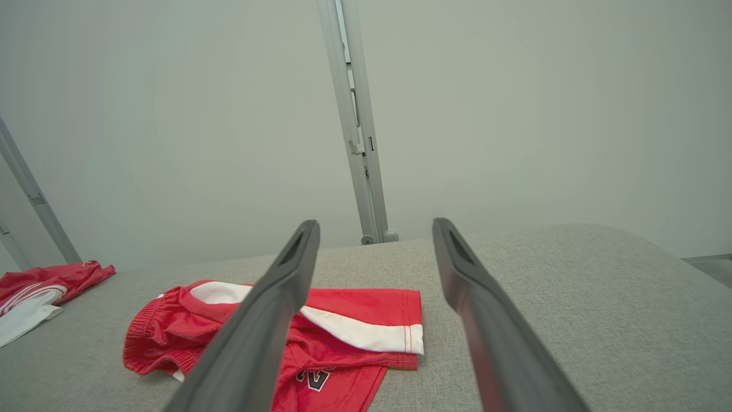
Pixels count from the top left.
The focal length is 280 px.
Tell me how far into the scene point (626, 194) sits, measured from the camera.

about 677 millimeters

Tell me how far into the scene point (116, 222) sits, measured from the camera.

about 837 millimeters

Tell me how far into the scene point (557, 331) sits, measured from the camera.

about 260 millimeters

Tell me how far into the scene point (546, 161) sits, measured from the camera.

about 669 millimeters

Tell me how far into the scene point (185, 259) sits, measured from the camera.

about 863 millimeters

